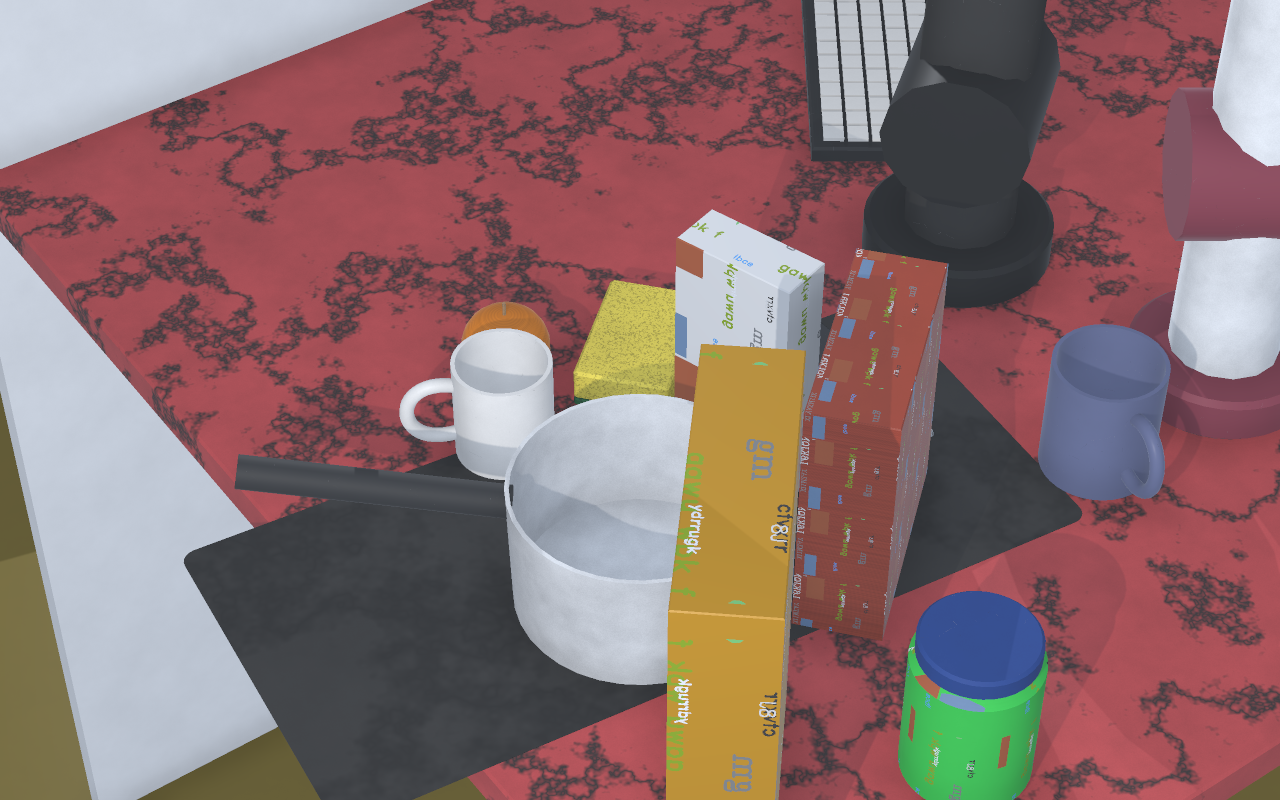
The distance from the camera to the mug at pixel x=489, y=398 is 1.7 m.
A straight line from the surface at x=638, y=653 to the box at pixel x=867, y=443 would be 0.2 m long.
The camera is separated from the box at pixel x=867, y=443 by 1.6 m.
